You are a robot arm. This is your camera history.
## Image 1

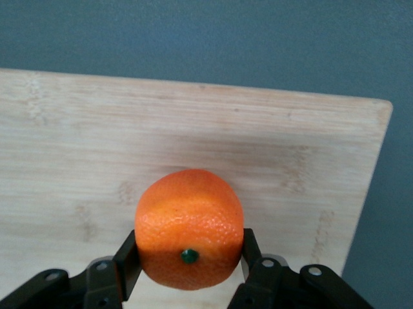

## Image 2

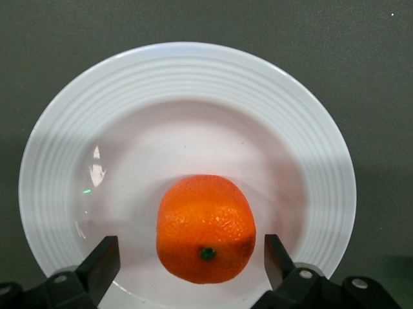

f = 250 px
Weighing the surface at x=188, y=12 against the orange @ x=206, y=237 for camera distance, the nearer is the orange @ x=206, y=237.
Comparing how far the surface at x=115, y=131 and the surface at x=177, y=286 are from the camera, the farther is the surface at x=177, y=286.
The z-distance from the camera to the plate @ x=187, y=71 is 0.143m.
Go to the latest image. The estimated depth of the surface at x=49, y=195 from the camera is 0.163m.
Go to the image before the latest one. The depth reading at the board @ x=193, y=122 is 0.170m.
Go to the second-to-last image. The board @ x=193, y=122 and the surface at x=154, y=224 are 0.075m apart.
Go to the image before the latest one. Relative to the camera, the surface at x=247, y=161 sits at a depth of 0.178m.
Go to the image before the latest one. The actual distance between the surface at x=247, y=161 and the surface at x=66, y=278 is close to 0.125m.
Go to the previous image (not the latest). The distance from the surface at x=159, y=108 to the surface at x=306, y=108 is 0.099m.
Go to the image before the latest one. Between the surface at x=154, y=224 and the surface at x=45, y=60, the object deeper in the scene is the surface at x=45, y=60.
